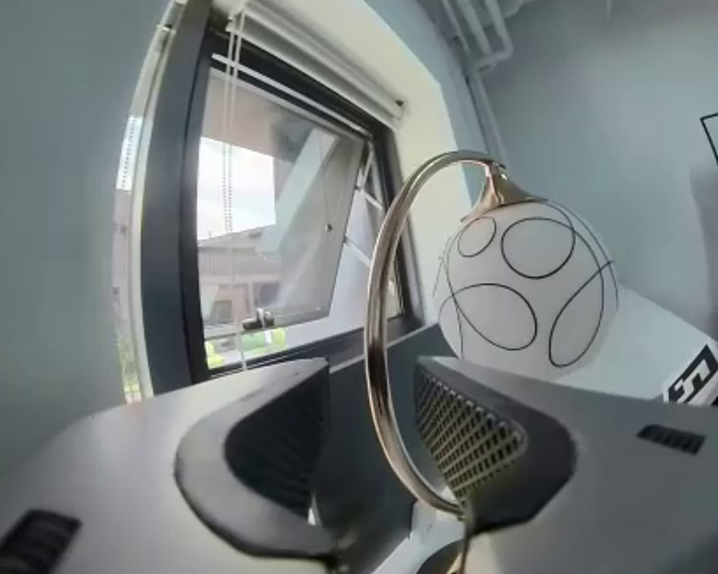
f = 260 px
How much farther from the viewer is the spot at pixel (x=303, y=30) than the spot at pixel (x=447, y=465), in millimeters? Roughly is fine.
419
What's the depth of the spot at pixel (x=593, y=78) in this frame, in millimeters? Roughly is fine.
1232
The spot at pixel (x=493, y=180) is how far from the camera, in millimeters? Roughly is fine.
170
